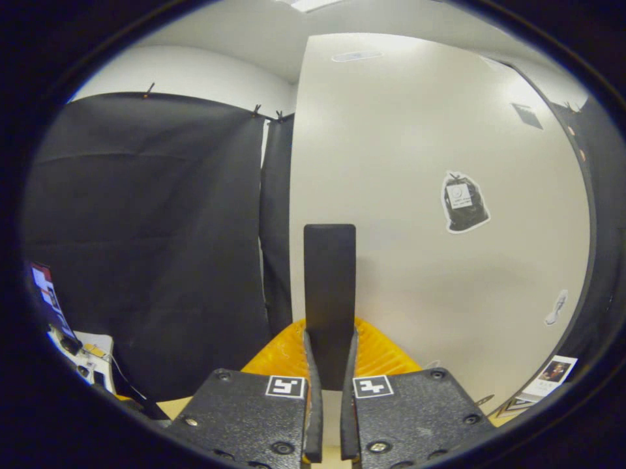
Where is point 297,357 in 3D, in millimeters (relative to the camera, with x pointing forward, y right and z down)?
(89, -9, 71)

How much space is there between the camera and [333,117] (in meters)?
0.176

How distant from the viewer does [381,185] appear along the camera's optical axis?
0.508ft

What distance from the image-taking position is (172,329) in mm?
432

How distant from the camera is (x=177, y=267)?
49.7 centimetres

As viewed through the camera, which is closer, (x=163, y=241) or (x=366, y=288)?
(x=366, y=288)

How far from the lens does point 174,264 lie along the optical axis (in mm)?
494

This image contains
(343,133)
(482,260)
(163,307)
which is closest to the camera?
(482,260)

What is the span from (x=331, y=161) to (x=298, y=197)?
47mm

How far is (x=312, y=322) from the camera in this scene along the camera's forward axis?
118 millimetres

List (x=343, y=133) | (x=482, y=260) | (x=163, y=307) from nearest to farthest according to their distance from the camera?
(x=482, y=260)
(x=343, y=133)
(x=163, y=307)

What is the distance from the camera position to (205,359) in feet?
1.546

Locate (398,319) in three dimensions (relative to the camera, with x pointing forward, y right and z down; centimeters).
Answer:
(14.6, 6.8, 7.9)

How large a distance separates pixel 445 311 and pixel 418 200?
102 millimetres

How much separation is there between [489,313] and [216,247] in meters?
0.621

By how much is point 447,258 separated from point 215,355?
676mm

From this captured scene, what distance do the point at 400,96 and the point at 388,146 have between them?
6.9 centimetres

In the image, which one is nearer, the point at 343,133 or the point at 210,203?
the point at 343,133

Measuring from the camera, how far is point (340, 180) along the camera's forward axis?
0.170m

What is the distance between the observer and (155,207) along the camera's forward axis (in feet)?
1.496

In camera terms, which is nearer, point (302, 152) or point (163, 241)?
point (302, 152)

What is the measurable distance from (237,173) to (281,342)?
0.664m

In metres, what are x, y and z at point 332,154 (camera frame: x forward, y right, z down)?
(0.175, 0.016, -0.082)
